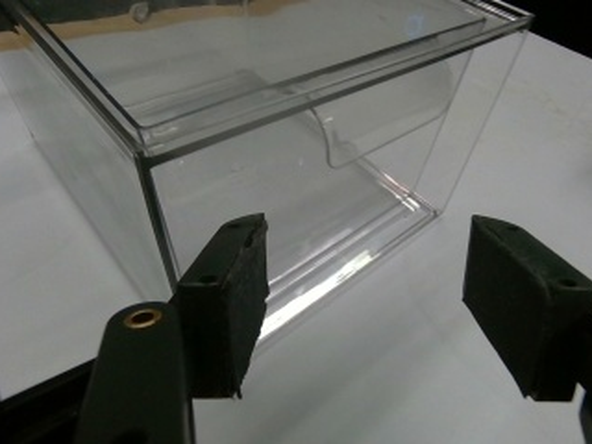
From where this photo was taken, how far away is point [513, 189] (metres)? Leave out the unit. 0.251
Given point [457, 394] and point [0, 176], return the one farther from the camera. point [0, 176]
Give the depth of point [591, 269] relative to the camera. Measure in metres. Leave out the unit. 0.210
